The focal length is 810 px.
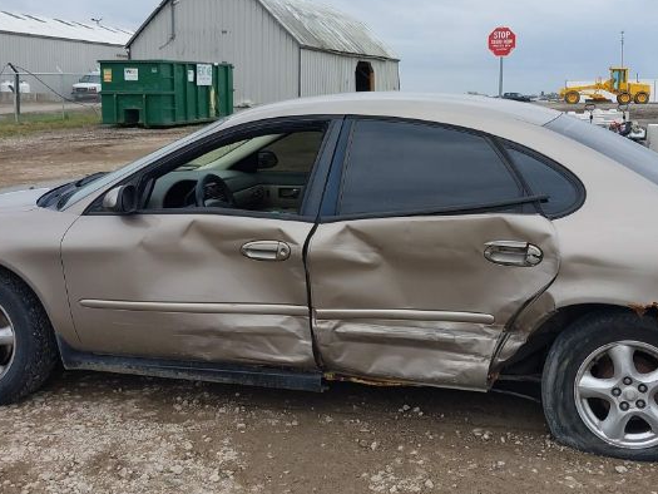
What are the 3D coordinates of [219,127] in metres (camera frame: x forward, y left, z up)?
(3.93, 0.53, 0.58)

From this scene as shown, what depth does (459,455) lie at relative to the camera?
3582 mm

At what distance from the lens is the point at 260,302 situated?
3714 millimetres

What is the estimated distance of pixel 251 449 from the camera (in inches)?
145

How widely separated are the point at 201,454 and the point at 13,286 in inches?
50.2

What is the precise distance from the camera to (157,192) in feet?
13.5

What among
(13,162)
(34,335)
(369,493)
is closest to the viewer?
(369,493)

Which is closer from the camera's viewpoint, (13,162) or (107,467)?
(107,467)

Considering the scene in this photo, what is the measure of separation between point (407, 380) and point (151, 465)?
3.77 feet

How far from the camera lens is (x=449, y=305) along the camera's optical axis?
11.4ft

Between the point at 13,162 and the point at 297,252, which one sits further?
the point at 13,162

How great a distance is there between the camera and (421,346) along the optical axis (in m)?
3.56

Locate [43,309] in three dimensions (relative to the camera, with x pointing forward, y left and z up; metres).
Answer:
(4.09, 1.39, -0.30)

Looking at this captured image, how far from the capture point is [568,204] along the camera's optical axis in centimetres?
335

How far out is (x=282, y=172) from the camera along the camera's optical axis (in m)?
5.04

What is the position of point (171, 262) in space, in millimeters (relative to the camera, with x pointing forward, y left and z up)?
(3826, 728, -69)

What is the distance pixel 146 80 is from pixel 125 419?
23.3 meters

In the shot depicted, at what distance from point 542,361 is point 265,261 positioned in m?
1.31

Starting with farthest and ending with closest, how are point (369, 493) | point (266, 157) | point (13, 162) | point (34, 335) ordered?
point (13, 162), point (266, 157), point (34, 335), point (369, 493)

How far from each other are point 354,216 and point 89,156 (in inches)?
596

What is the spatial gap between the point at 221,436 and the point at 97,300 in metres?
0.87

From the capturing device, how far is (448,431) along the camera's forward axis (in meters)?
3.81

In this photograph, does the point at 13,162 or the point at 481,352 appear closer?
the point at 481,352
